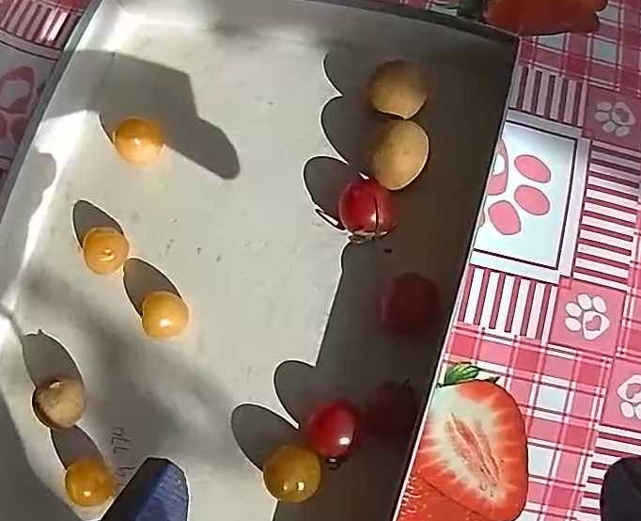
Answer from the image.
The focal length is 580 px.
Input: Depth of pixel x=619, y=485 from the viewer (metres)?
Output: 0.093 metres
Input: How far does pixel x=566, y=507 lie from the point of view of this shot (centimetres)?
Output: 20.7 centimetres
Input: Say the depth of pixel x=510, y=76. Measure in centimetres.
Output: 21.7 centimetres
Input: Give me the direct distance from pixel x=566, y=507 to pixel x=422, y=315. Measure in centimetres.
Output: 10.2 centimetres
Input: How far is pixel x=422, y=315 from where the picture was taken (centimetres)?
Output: 21.6 centimetres
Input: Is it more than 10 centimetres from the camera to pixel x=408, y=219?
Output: yes
